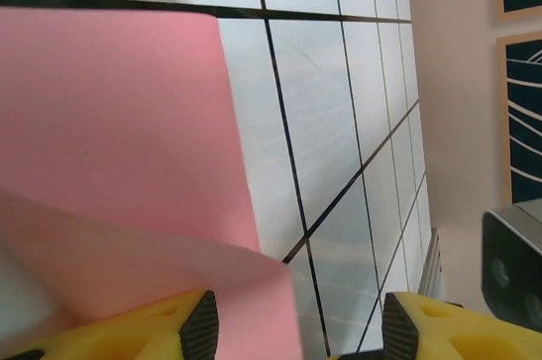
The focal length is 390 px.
[INFO] Up/down to aim the fingers at the pink sheet at column 110, row 146 (camera frame): Up
[INFO] lens-to-pink sheet at column 110, row 146 distance: 0.090 metres
[INFO] the pink sheet at column 110, row 146 L/R of the fingertips: Left
